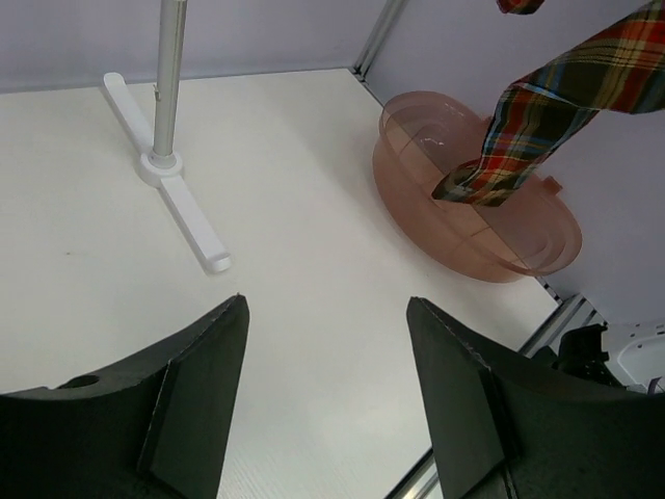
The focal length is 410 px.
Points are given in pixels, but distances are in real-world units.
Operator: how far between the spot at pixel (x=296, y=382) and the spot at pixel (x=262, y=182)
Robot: Close to 31.8cm.
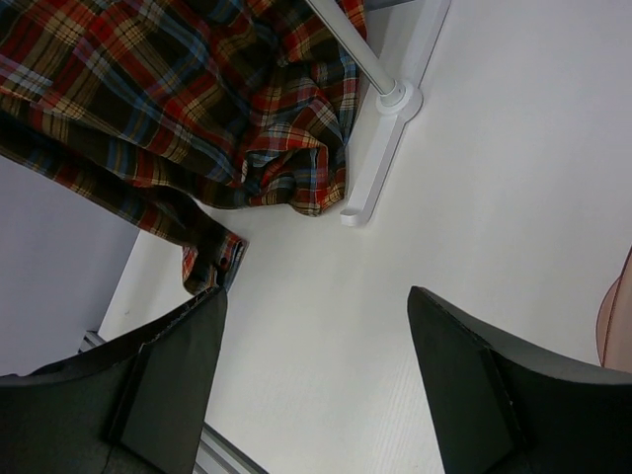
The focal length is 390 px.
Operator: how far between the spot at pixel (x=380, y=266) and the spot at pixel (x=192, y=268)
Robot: Close to 31.3cm.
